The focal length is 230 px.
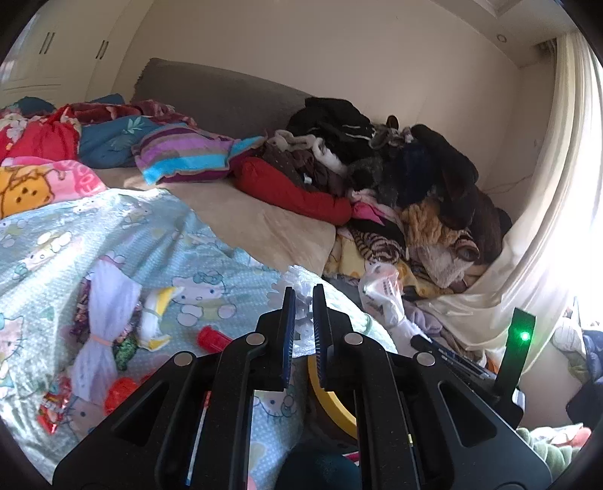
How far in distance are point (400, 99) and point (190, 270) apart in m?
1.821

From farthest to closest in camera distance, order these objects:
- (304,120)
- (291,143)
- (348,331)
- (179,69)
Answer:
(179,69) → (304,120) → (291,143) → (348,331)

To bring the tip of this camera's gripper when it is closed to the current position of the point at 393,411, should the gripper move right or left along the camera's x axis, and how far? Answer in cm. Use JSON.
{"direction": "right", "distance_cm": 2.3}

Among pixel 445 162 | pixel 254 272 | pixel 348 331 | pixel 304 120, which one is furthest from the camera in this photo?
pixel 304 120

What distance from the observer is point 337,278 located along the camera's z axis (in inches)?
38.65

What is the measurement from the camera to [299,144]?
98.5cm

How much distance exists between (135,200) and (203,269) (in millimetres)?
294

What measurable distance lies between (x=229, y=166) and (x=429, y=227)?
2.783ft

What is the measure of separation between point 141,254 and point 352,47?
6.378ft

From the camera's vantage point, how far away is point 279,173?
2.888 ft

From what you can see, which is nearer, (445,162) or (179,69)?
(445,162)

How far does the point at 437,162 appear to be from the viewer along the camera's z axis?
842 millimetres

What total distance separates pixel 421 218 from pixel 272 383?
0.955 meters

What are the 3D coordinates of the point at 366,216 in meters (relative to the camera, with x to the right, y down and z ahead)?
(0.285, -0.102, 0.991)

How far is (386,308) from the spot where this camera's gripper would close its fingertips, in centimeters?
18.6

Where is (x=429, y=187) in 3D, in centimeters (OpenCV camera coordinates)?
(56.2, -22.9, 89.0)

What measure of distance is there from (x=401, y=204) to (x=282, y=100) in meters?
1.094

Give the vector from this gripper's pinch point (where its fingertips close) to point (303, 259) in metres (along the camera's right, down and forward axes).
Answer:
(0.005, 0.017, 0.472)

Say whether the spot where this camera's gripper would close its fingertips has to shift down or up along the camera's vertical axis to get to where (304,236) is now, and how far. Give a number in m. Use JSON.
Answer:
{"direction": "up", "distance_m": 0.046}

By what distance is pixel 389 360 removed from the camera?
0.066m

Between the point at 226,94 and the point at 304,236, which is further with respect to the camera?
the point at 226,94

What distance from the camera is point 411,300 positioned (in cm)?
92.7

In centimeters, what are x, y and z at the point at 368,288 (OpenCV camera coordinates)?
(8.0, 5.9, 26.7)

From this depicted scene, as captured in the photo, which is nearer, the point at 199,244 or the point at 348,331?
the point at 348,331

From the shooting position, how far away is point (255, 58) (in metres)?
1.443

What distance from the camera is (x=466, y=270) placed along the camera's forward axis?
849mm

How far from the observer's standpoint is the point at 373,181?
0.942 meters
